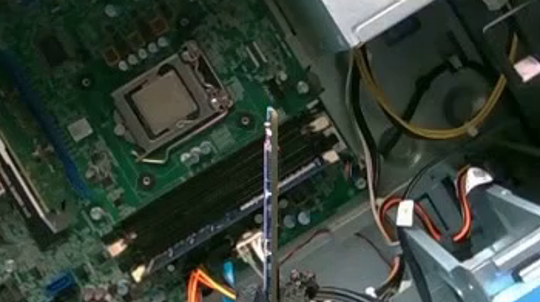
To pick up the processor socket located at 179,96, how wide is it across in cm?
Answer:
About 6.6 centimetres.
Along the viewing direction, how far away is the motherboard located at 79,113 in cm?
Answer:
About 39.7 centimetres.
